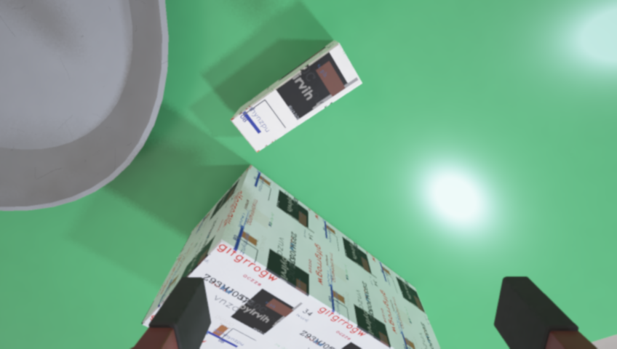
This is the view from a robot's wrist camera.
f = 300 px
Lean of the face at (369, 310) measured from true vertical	0 deg
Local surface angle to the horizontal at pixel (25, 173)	42 deg
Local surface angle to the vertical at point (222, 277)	90 deg
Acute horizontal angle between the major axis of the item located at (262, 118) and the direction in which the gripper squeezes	31 deg
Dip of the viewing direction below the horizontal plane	63 deg
